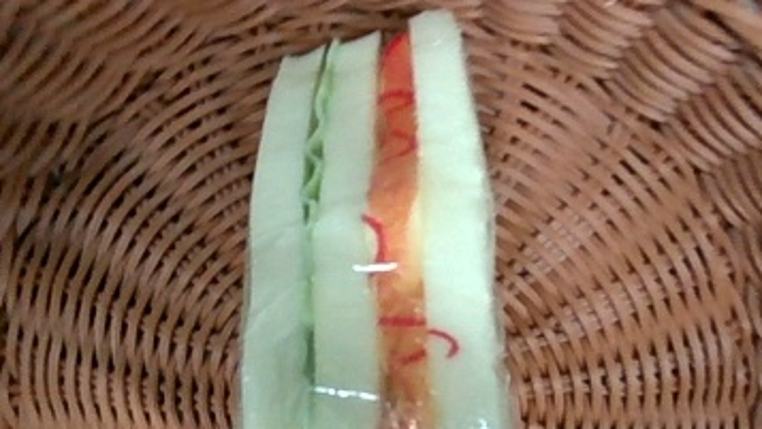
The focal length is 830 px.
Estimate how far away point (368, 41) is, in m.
0.20
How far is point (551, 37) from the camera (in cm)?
21.2
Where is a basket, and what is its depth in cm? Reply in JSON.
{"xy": [709, 223], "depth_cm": 22.5}
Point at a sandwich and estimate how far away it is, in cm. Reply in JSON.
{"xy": [376, 329], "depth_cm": 15.1}
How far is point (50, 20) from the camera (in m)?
0.19
